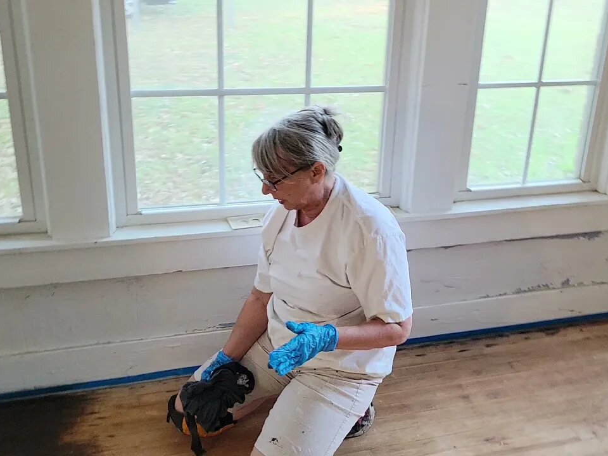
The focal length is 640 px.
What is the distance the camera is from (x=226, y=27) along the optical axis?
2.02 meters

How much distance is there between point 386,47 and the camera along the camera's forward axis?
219 cm

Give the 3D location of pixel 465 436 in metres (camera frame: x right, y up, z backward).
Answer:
(0.52, -0.68, -2.06)

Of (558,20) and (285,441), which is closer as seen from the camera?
(285,441)

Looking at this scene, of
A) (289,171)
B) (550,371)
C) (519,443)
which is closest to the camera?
(289,171)

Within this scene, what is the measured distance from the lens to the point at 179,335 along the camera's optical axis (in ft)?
7.46

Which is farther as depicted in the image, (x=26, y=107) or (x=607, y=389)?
(x=607, y=389)

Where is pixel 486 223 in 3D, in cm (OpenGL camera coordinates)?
(70, 2, -243)

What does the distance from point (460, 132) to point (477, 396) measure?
94 cm

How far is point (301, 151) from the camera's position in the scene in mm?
1616

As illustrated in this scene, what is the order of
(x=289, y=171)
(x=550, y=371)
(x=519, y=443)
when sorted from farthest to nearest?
(x=550, y=371)
(x=519, y=443)
(x=289, y=171)

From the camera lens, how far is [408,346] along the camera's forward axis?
254 cm

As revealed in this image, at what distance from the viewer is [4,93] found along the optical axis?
1.90 m

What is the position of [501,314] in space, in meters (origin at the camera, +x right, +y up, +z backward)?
(0.82, -0.36, -2.63)

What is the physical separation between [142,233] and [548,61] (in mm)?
1593

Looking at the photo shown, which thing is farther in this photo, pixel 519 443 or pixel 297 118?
pixel 519 443

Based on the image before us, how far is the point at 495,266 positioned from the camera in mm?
2561

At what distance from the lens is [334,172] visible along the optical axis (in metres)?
1.77

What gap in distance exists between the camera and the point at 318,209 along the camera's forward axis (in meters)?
1.77

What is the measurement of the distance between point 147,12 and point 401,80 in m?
0.86

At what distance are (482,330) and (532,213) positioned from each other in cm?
54

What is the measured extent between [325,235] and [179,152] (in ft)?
2.12

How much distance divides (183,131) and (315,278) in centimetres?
69
